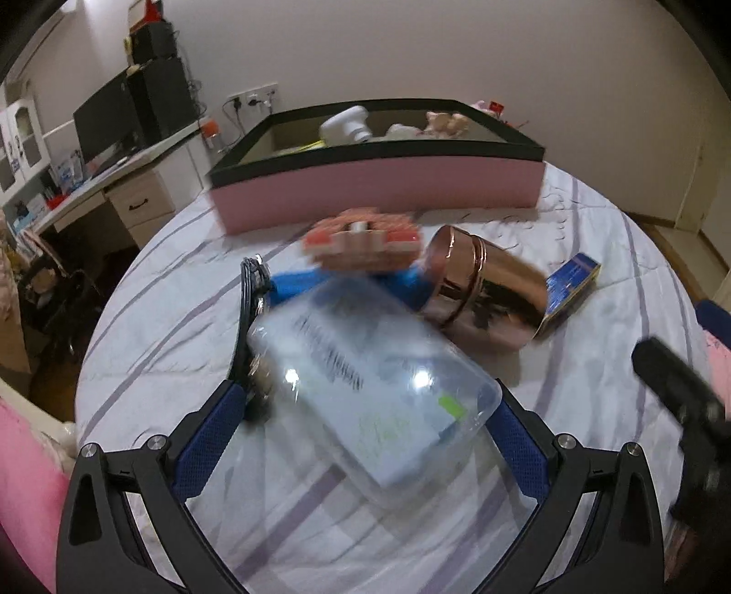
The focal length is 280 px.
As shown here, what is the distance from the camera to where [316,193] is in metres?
0.196

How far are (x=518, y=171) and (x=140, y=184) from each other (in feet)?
3.598

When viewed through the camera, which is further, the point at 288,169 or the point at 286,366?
the point at 288,169

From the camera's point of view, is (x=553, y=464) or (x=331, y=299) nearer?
(x=553, y=464)

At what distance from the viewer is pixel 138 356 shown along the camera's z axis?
13.6cm

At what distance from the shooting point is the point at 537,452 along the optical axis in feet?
0.199

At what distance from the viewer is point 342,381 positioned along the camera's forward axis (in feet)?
0.287

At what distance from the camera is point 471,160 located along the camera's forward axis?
0.178m

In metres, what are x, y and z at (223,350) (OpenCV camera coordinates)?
(-0.072, 0.027, 0.136)

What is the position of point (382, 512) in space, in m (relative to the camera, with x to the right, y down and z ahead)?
(0.009, 0.078, 0.081)

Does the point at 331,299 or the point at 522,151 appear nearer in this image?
the point at 331,299

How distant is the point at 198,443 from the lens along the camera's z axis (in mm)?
68

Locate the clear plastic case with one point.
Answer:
[365, 389]

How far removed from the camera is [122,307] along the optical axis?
0.551 ft

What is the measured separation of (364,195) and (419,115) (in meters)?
0.243

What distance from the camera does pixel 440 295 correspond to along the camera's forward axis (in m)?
0.098

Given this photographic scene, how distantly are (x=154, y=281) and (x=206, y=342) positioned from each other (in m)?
0.098

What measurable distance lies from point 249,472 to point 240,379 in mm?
41
